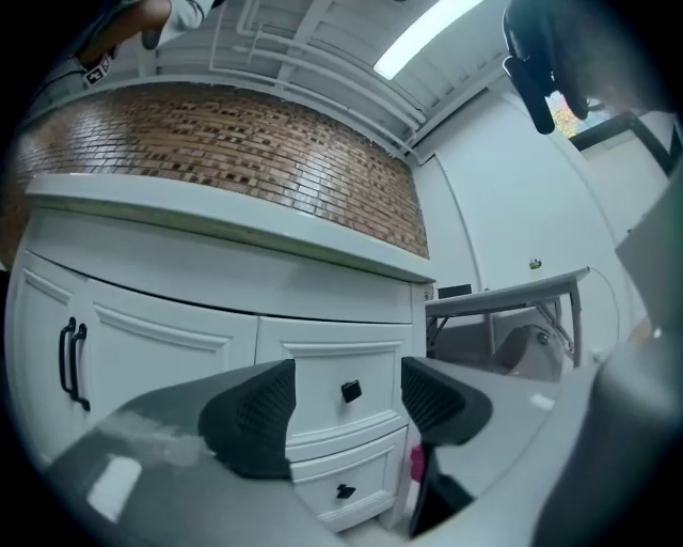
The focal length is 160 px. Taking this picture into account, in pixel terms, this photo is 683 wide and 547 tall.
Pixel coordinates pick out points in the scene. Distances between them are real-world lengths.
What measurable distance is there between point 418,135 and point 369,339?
230.0 centimetres

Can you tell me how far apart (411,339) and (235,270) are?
0.34 metres

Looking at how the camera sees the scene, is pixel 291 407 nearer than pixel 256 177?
Yes

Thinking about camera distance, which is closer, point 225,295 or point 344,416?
point 225,295

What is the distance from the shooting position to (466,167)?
1068mm

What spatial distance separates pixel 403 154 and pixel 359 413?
7.898 ft

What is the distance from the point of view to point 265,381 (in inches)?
2.37

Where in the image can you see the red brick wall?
[245,138]

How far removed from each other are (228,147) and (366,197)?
948mm

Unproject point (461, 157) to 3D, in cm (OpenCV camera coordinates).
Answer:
(109.5, -109.8, 111.4)

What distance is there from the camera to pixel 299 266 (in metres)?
0.24

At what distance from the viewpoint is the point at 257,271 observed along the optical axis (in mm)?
207

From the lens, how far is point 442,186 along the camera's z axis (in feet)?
4.19

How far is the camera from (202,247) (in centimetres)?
17.4

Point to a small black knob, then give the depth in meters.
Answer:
(350, 390), 0.217 meters

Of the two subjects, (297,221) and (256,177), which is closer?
(297,221)

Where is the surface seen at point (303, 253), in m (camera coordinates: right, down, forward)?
(-0.061, -0.031, 0.236)

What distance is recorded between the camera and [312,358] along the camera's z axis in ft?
0.70

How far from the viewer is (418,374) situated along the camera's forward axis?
0.07 meters
